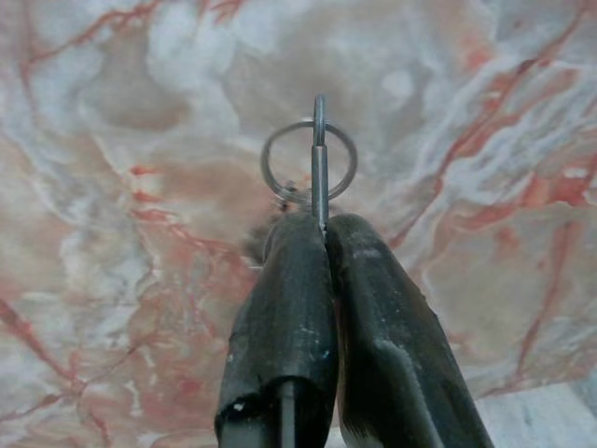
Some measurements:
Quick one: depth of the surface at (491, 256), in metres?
about 0.386 metres

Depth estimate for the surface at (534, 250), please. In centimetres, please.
about 39.2 centimetres

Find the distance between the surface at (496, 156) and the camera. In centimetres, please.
about 31.9 centimetres

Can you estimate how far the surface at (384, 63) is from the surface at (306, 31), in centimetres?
about 6.0 centimetres

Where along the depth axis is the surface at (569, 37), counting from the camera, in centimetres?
about 27.2 centimetres

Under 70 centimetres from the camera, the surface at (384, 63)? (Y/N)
Y

